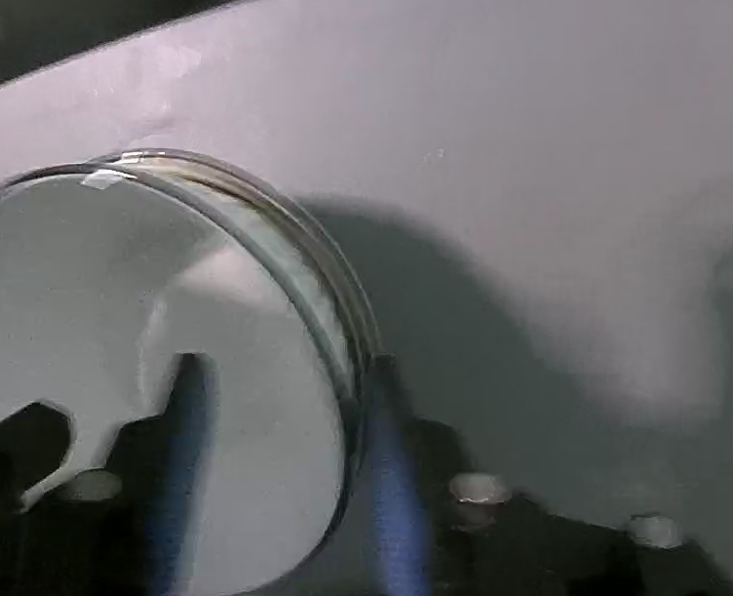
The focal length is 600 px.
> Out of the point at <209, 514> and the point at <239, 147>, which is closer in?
The point at <209, 514>.
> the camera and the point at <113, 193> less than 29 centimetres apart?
Yes.
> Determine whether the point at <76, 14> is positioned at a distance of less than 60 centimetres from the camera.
Yes.
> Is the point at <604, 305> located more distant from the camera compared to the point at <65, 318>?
Yes.
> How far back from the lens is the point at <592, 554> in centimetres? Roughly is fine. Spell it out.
Seven centimetres.
